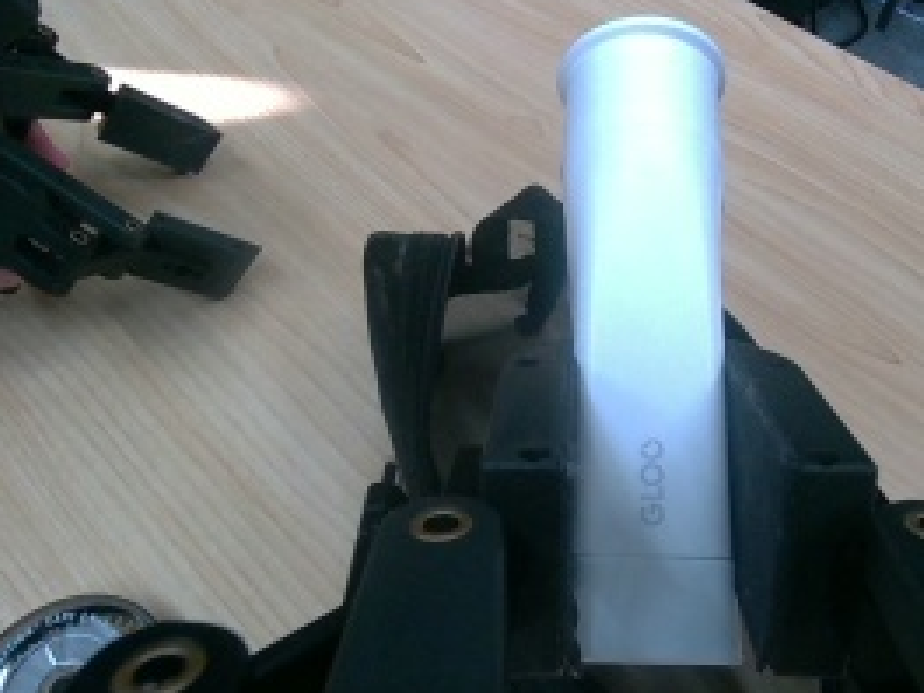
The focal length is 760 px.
> I need the width of the glue stick @ (642, 285).
1) 31 mm
2) 21 mm
3) 46 mm
2) 21 mm
> Tell me how far into the scene the pouch @ (414, 330) sits, measured from the camera.
1) 191 mm
2) 109 mm
1) 191 mm
> From where this photo was taken, how far away is the glue stick @ (642, 285)?
1) 110 mm
2) 25 mm
3) 52 mm
1) 110 mm
